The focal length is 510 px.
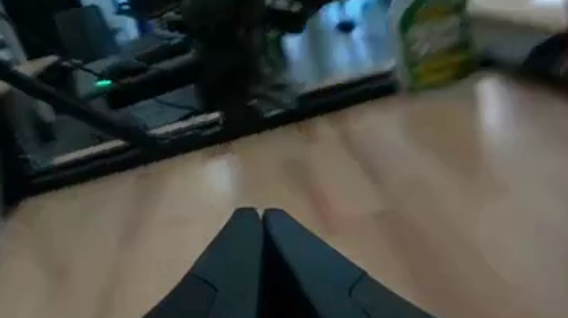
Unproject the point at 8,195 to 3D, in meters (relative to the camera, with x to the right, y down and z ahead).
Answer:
(-0.410, 0.056, 0.720)

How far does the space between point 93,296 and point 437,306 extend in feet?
0.942

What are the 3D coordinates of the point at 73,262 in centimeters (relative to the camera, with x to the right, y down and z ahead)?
(-22.0, 10.9, 51.7)

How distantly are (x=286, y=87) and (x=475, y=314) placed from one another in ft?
1.628

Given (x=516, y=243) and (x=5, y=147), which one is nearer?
(x=516, y=243)

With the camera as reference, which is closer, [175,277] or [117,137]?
[175,277]

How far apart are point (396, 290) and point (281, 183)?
226mm

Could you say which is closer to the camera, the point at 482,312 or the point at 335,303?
the point at 335,303

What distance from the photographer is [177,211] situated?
0.569 m

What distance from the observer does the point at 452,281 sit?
37.6 cm

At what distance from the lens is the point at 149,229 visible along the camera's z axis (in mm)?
548

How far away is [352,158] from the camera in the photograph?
59.5 centimetres

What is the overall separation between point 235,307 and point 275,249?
0.024 m

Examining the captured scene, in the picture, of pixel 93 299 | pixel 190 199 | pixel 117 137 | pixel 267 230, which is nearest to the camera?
pixel 267 230

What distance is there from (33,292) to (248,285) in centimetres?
48.3

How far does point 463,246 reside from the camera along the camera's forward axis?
408 millimetres

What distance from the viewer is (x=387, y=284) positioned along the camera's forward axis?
1.261 ft

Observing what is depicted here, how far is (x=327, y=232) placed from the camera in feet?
1.525

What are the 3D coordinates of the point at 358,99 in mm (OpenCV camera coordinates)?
(106, -87, 774)

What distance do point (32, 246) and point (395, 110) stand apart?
486mm

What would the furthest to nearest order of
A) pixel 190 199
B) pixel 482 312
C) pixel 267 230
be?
1. pixel 190 199
2. pixel 482 312
3. pixel 267 230

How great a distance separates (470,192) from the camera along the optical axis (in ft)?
1.556

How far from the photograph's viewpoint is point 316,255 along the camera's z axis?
8.4cm
